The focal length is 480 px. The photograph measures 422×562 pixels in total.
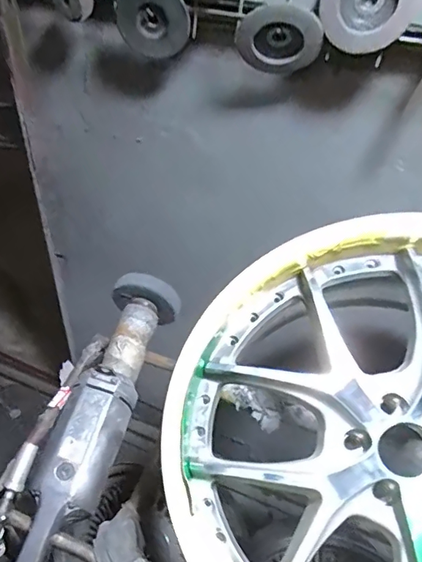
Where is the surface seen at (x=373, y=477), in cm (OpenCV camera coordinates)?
(16.9, 21.0, 51.2)

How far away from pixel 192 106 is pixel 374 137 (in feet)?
0.85

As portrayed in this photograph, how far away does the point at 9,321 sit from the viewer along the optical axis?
5.504ft

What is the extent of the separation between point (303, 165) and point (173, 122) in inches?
8.33

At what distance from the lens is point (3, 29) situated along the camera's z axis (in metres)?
0.76

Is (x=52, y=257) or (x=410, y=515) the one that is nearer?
(x=410, y=515)

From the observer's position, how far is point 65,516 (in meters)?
0.54

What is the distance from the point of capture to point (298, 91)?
724 millimetres

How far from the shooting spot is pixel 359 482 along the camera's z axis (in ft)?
1.67

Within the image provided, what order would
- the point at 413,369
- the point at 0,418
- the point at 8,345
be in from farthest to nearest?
the point at 8,345 > the point at 0,418 > the point at 413,369

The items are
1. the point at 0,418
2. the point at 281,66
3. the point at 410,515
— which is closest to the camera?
the point at 410,515

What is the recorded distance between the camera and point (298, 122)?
0.76m

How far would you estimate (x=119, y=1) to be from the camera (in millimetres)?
638

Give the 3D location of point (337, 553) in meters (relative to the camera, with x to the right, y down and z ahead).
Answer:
(0.240, 0.521, 0.897)

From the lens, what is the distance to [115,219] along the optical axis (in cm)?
96.3

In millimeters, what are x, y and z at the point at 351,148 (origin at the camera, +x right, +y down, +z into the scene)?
(189, -178, 748)

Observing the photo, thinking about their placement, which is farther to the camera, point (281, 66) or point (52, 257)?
point (52, 257)

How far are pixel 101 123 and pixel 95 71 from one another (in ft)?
0.31

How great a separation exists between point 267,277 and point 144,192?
1.290 feet

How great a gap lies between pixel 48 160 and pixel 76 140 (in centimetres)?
6.8

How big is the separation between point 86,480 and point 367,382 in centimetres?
36.1

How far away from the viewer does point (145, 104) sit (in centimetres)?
78.7

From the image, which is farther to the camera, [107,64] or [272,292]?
[107,64]
